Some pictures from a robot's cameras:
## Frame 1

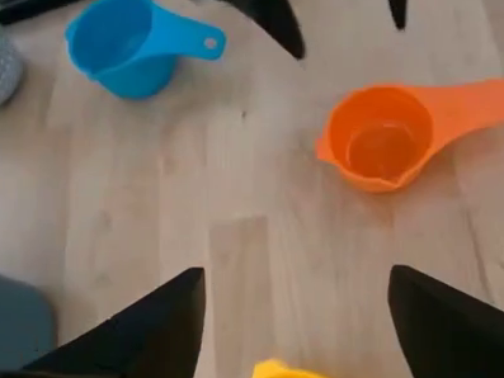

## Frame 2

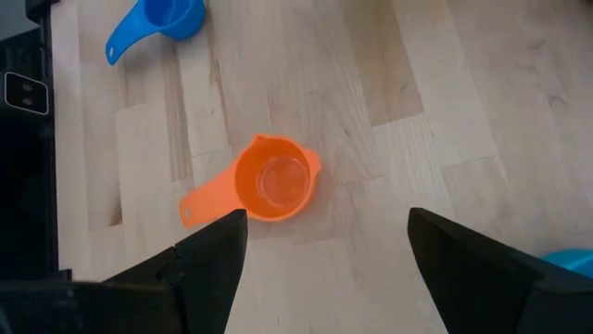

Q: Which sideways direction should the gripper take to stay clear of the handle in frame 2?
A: Right.
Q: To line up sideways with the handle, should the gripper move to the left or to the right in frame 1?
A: Right.
